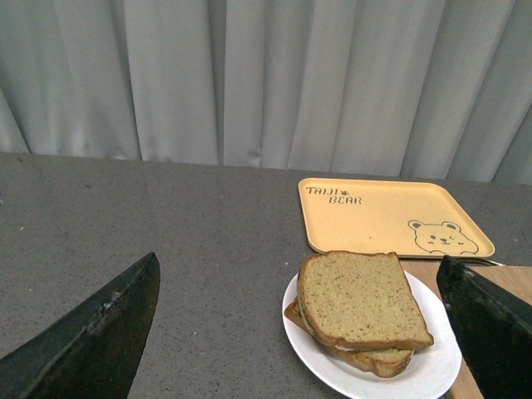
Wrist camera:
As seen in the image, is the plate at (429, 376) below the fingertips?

Yes.

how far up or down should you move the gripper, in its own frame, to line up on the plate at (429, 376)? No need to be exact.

Move 10 in down.

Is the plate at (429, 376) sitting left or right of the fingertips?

Looks like right.

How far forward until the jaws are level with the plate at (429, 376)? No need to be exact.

Around 5 in to go.

